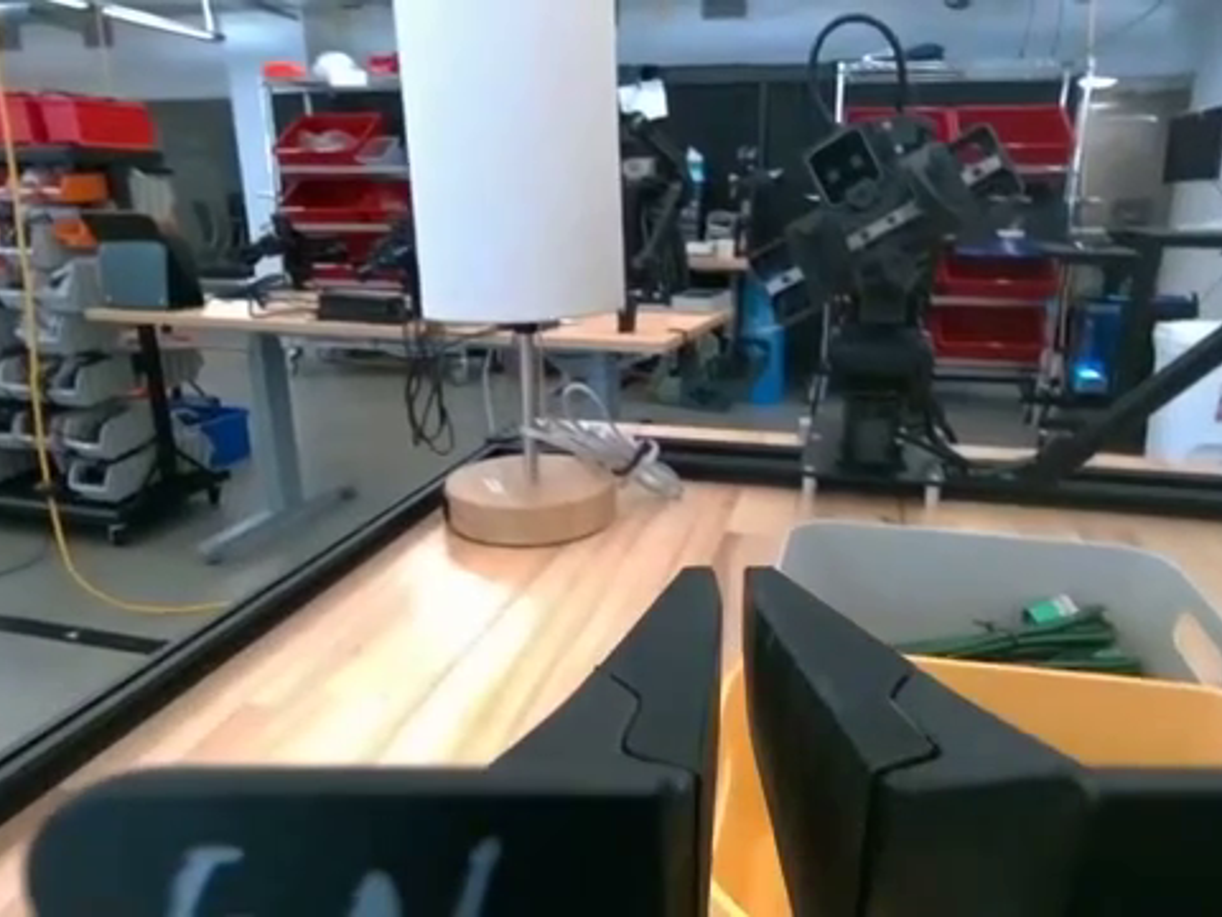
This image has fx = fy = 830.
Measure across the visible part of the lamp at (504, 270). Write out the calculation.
Physical size ≈ 14.6 cm
Edge pixels: (421, 274), (622, 266)
Apparent size = sqrt((622 - 421)^2 + (274 - 266)^2) = 201 px
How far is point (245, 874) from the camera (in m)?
0.036
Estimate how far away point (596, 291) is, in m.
0.604
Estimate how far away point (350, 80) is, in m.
4.624
